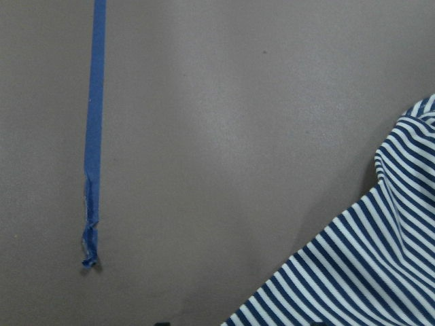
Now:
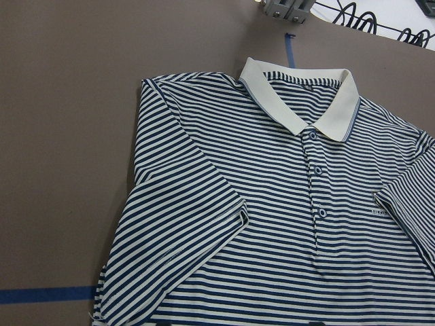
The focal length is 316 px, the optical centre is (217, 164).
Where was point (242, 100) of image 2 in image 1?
out of view
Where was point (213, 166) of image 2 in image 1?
out of view
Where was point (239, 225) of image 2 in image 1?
out of view
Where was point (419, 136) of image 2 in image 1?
out of view
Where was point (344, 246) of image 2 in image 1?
out of view
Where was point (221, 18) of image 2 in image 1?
out of view
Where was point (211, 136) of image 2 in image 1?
out of view
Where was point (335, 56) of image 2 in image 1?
out of view
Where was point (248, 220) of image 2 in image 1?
out of view
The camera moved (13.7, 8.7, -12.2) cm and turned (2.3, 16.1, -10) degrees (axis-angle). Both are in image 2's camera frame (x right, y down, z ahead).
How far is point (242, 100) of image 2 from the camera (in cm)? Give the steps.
In image 1: out of view, so can't triangulate
Depth by eye ≈ 38.1 cm
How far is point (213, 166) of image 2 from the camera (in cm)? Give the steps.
In image 1: out of view, so can't triangulate
Depth by eye ≈ 33.2 cm
